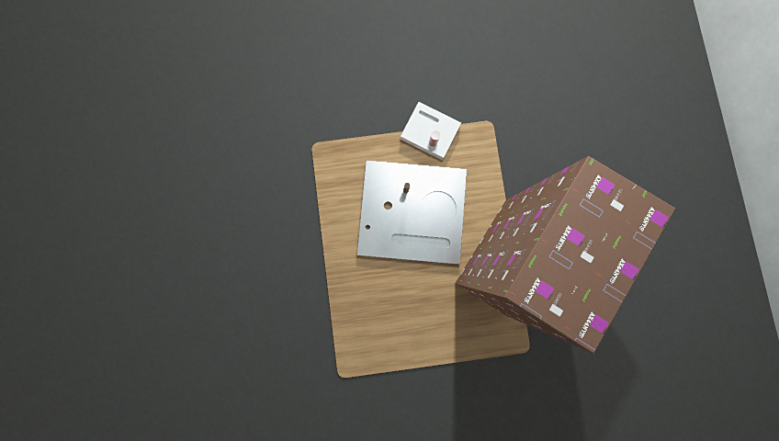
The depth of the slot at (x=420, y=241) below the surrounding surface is 0.6 cm.
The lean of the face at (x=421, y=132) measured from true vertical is 90 deg.
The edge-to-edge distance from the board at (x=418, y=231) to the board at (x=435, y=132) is 1.3 cm.
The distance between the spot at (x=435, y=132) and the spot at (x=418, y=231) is 14.3 cm.
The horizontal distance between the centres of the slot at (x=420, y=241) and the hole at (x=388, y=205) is 7.1 cm.
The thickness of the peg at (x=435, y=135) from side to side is 1.3 cm.
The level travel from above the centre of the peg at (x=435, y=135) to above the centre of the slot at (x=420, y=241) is 14.8 cm.
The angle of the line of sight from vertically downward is 6 deg.
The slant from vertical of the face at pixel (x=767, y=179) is 0 deg.
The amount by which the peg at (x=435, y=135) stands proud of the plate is 3.3 cm.
